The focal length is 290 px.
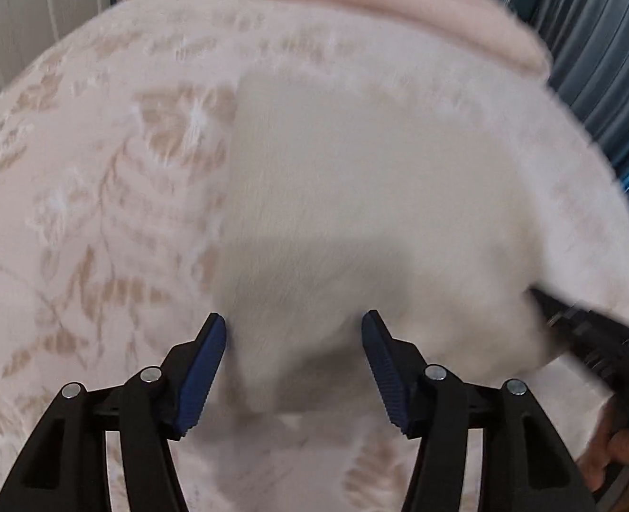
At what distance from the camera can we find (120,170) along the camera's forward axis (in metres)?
0.185

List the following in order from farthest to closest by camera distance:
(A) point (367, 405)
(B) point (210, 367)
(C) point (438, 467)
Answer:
(A) point (367, 405) → (B) point (210, 367) → (C) point (438, 467)

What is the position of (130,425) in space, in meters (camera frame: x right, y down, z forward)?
(-0.043, 0.041, 0.051)

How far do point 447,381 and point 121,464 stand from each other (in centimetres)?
16.0

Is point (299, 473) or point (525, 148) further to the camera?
point (525, 148)

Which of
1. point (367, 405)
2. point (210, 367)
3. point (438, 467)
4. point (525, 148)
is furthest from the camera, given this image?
point (525, 148)

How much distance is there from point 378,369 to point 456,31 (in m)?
1.146

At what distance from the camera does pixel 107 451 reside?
100mm

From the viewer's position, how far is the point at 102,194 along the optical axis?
0.562 feet

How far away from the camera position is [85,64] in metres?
0.246

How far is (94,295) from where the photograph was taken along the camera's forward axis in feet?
0.455

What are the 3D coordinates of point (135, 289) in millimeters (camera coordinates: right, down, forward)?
(-105, 22, 149)

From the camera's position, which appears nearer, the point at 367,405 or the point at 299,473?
the point at 299,473

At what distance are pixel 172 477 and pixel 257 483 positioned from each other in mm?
104

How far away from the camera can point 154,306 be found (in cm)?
14.8

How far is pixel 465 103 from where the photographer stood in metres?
0.408

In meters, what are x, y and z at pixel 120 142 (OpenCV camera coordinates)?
(-0.167, -0.098, 0.199)

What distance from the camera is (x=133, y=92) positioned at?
0.234 m

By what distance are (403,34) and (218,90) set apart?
1.968ft

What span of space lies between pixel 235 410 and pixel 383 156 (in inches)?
7.09

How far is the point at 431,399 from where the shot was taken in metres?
0.070

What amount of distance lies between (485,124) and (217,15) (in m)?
0.528

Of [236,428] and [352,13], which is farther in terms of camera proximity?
[352,13]
